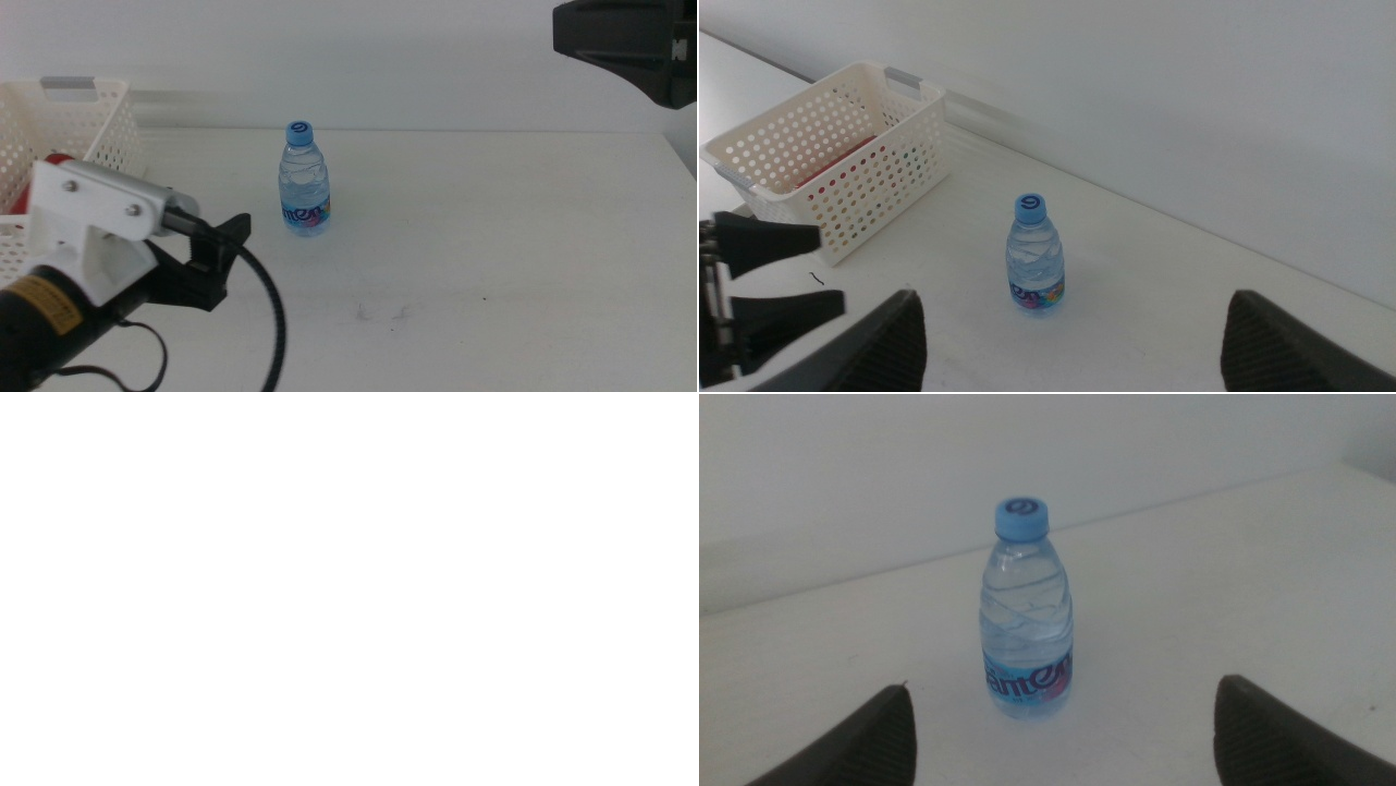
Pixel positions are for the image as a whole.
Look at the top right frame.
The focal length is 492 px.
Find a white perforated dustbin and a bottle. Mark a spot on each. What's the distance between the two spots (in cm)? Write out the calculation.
White perforated dustbin: at (863, 163), depth ≈ 60.8 cm
Bottle: at (1038, 258), depth ≈ 50.6 cm
Gap in the image plane ≈ 24.1 cm
Depth gap = 60.8 − 50.6 = 10.2 cm
Distance = √(gap in the image plane² + depth gap²) = √(24.1² + 10.2²) = 26.2 cm
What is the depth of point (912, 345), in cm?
10.8
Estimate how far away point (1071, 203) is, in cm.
73.2
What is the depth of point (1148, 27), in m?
0.536
